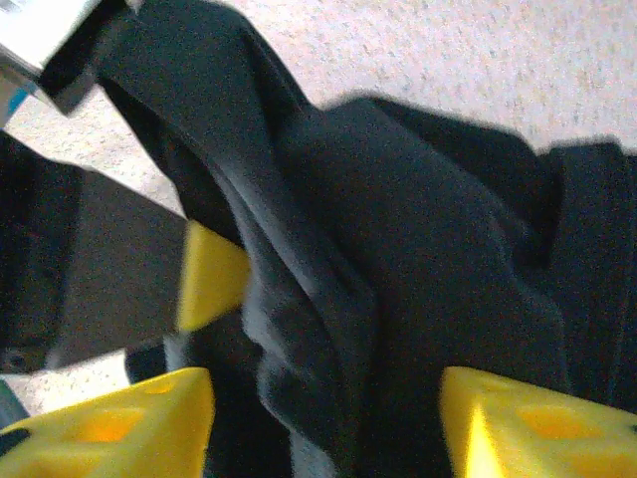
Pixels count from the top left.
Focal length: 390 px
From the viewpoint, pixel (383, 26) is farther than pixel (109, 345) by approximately 8.1 inches.
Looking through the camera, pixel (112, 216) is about 4.4 inches away.
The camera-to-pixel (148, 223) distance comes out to 4.6 inches.
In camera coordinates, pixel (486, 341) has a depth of 3.6 inches.
